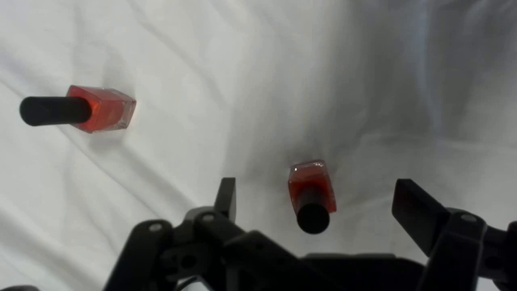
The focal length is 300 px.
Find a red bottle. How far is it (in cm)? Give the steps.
Pixel: (94, 108)
Opposite edges: (21, 104), (132, 113)
Size in pixels = √((132 - 21)² + (113 - 104)²) = 111 px
Actual size ≈ 7.5 cm
Depth = focal length · actual size / size in pixels = 300 · 7.5 / 111 = 20.3 cm
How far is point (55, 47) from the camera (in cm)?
24.0
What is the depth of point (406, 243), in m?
0.225
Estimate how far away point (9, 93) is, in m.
0.252
